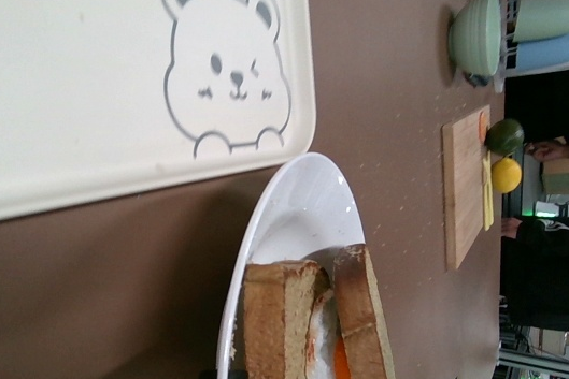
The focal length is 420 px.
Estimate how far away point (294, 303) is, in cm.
17.0
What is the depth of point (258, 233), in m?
0.180
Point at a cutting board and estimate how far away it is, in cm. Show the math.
Pixel: (464, 133)
Edges: (466, 116), (466, 254)
Span in pixels = 254 - 116 = 138 px
Real span ≈ 23.8 cm
Depth = focal length × real span / span in pixels = 420 × 23.8 / 138 = 72.4 cm
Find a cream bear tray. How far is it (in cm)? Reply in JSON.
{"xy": [55, 92], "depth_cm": 15.9}
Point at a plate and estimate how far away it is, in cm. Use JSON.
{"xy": [306, 217], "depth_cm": 24.5}
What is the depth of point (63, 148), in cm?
16.2
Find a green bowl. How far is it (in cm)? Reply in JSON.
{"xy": [475, 28], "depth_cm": 60.0}
